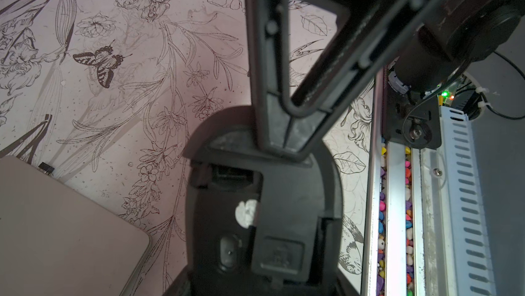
Aligning the TCP with the wireless mouse receiver at (232, 177) requires a shift to the left.
Distance from the claw tips to the black oval mouse at (283, 208) is estimated at 4 cm.
The z-distance from the camera to the wireless mouse receiver at (232, 177) is 7 cm.
